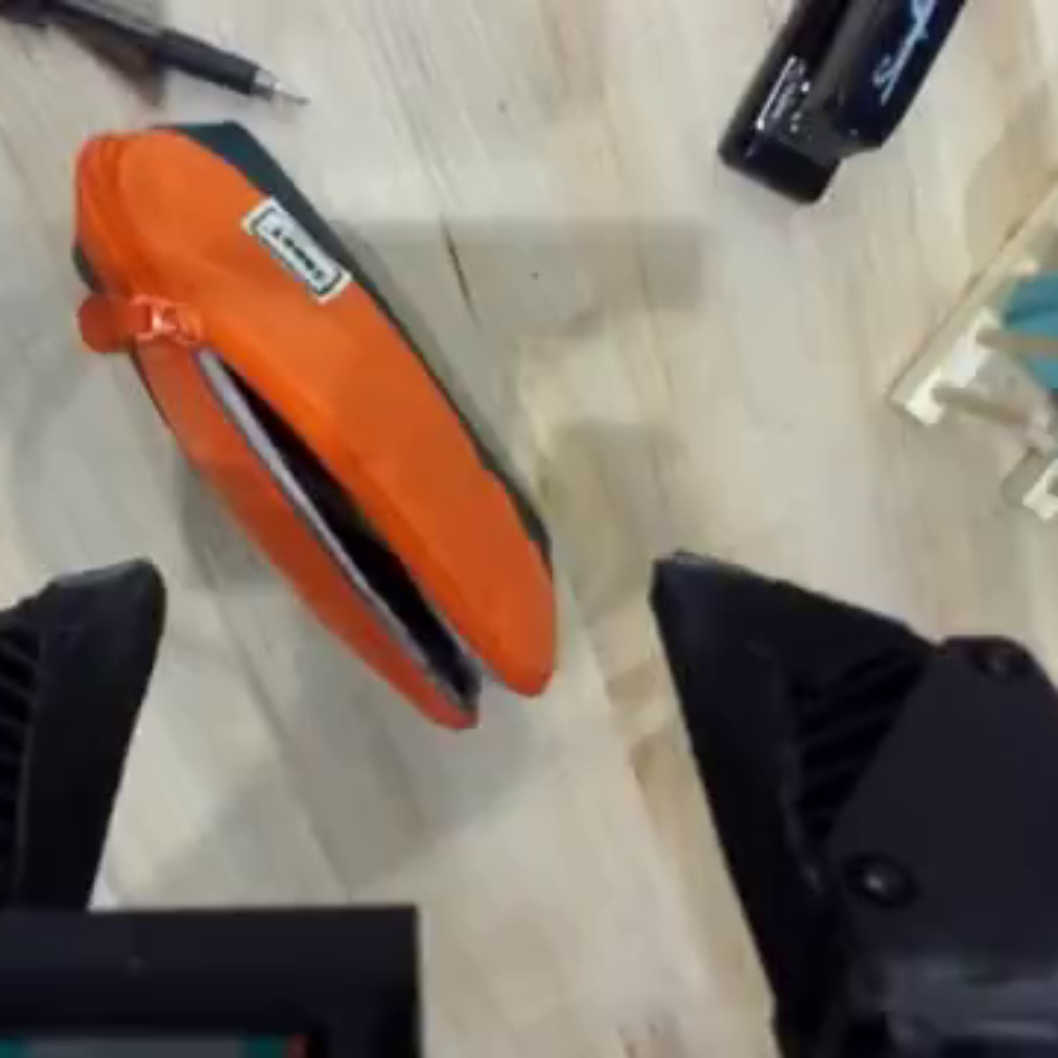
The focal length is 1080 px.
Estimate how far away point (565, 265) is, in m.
0.402
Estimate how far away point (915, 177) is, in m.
0.405
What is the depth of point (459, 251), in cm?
39.7
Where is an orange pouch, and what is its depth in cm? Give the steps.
Position in the image: (345, 459)
Edge pixels: (89, 142), (546, 687)
Span in pixels = sqrt((546 - 89)^2 + (687 - 142)^2) = 711 px
Real span ≈ 22.6 cm
Depth = focal length * real span / span in pixels = 1080 * 22.6 / 711 = 34.3 cm
